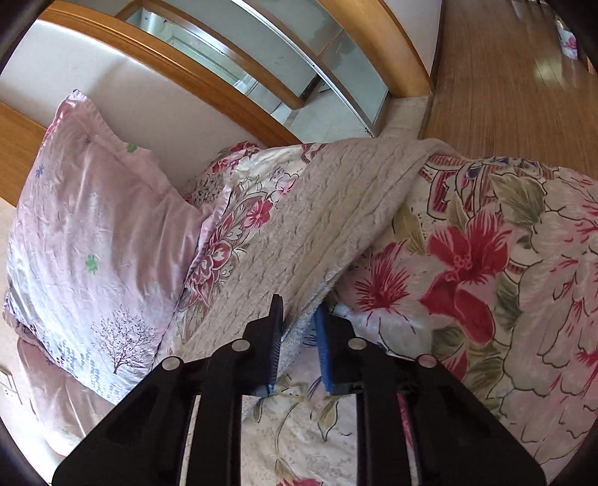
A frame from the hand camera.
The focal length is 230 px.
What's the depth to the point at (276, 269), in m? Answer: 0.153 m
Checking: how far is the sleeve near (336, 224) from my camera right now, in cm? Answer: 13.3 cm
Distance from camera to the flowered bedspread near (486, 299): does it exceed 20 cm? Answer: no
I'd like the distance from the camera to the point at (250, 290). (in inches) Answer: 6.4 in
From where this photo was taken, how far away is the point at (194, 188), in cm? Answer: 34.8 cm
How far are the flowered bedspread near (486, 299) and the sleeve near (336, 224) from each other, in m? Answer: 0.090 m
